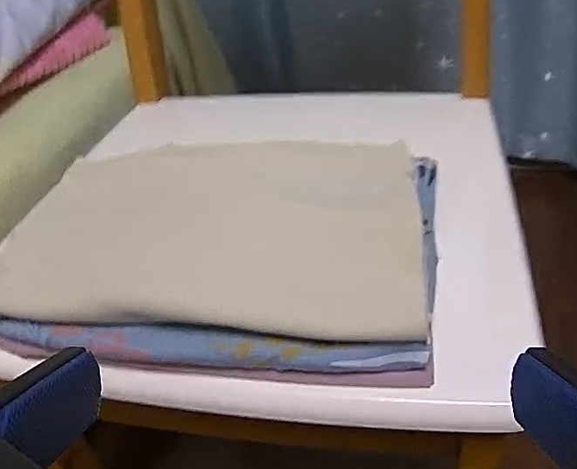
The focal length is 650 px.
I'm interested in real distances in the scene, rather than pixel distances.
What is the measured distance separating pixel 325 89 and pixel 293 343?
867mm

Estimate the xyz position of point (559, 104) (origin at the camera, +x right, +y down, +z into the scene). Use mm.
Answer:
(485, -230, 1084)

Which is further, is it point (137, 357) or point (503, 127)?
point (503, 127)

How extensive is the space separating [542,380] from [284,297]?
0.228 meters

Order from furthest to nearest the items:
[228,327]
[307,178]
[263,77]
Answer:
1. [263,77]
2. [307,178]
3. [228,327]

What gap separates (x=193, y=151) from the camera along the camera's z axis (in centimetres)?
46.4

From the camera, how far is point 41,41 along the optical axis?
30.60 inches

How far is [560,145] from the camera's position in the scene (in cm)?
113.4

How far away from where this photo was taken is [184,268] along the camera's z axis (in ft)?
1.169

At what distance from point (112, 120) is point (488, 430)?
658mm

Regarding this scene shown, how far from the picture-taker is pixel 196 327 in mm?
342

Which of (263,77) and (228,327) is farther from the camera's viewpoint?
(263,77)

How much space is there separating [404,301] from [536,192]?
36.85 inches

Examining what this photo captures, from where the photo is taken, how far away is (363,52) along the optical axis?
1080 mm

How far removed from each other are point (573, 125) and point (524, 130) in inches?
3.81

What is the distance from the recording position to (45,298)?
1.154 feet

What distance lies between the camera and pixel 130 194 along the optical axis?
430mm

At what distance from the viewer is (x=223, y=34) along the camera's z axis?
1144 millimetres

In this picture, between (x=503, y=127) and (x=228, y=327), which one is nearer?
(x=228, y=327)

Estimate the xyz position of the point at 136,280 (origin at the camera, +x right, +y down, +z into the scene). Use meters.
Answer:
(-0.083, 0.025, 0.350)

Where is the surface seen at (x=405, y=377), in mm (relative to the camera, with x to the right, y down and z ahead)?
(60, 74, 327)

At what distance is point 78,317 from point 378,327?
162 mm

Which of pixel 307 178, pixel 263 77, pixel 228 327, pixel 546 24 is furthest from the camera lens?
pixel 263 77
